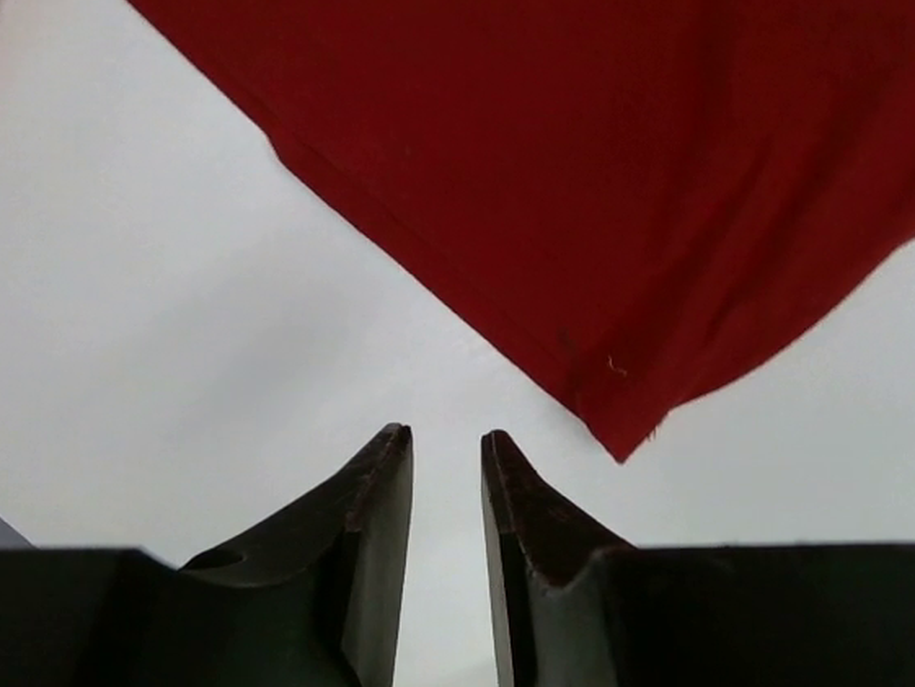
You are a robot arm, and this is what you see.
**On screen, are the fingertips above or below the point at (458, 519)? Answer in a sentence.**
In the 2D image, the fingertips are above the point at (458, 519).

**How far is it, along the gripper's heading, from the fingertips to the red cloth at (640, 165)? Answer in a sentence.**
Projected onto the approach axis, the distance from the fingertips to the red cloth at (640, 165) comes to 8.9 cm.

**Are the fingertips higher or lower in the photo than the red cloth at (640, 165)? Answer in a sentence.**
The fingertips are lower in the photo.

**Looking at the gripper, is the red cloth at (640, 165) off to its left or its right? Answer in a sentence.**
The red cloth at (640, 165) lies to the gripper's right.

